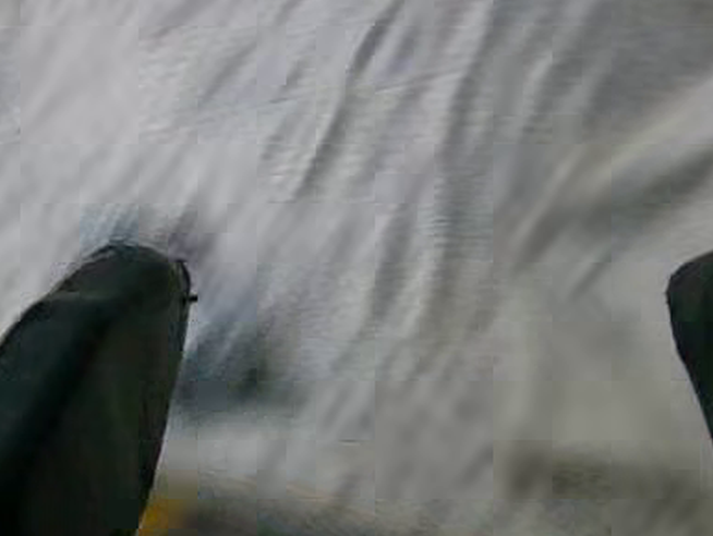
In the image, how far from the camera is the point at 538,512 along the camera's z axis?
0.834 ft

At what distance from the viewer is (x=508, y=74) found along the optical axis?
49.1 cm

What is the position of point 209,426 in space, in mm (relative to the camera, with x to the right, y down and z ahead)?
(-53, 56, 275)

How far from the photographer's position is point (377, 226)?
364 mm

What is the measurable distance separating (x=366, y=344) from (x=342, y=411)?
0.034 metres

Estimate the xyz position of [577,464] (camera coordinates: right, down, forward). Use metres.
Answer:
(0.075, 0.067, 0.258)

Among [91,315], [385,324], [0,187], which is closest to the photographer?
[91,315]

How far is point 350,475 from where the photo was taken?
262 mm

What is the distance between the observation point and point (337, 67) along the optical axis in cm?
48.5

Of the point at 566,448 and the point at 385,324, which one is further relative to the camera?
the point at 385,324

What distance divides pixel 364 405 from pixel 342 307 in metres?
0.052

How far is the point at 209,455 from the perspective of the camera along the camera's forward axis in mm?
266

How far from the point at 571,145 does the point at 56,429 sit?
40.6 centimetres

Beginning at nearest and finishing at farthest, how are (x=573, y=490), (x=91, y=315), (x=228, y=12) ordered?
(x=91, y=315)
(x=573, y=490)
(x=228, y=12)

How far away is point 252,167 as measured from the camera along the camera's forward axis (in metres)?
0.397

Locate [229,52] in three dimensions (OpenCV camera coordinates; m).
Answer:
(-0.084, -0.143, 0.495)

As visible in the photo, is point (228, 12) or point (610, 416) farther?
point (228, 12)

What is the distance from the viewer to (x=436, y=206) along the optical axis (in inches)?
14.93

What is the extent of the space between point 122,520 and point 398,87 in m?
0.416

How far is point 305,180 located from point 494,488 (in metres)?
0.192

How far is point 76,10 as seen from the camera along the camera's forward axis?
535 mm

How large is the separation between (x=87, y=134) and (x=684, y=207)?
0.310 meters

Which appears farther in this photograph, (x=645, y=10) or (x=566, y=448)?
(x=645, y=10)
